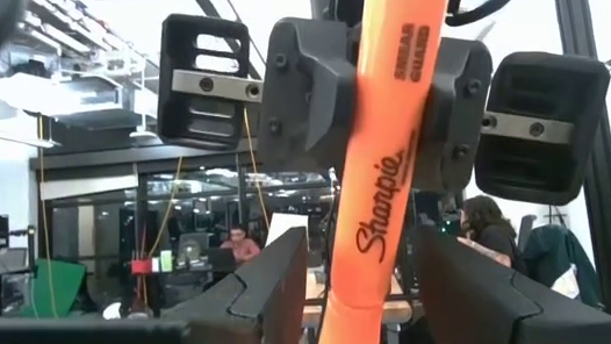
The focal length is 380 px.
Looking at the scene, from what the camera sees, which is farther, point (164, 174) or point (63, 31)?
point (164, 174)

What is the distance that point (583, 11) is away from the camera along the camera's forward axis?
52.8 centimetres

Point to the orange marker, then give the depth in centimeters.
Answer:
(383,164), 8.8 centimeters

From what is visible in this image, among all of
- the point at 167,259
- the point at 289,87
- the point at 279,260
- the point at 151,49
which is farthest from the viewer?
the point at 167,259

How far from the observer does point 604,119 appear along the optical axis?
50.8cm

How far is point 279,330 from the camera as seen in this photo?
7.2 cm

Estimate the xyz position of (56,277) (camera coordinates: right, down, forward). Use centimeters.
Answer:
(-297.0, 125.9, 462.1)

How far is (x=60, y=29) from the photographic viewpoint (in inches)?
134.21

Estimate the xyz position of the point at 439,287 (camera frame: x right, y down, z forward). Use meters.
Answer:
(0.031, 0.027, 0.085)

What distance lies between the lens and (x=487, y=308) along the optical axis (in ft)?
0.212

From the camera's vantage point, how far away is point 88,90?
4.161 metres

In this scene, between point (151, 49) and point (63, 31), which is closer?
point (63, 31)

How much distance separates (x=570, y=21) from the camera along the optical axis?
0.533m

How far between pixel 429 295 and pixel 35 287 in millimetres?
5516

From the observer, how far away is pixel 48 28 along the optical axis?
3.378 metres

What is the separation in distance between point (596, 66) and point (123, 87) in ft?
15.310

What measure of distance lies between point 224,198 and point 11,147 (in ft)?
8.473

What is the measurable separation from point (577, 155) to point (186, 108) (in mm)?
171
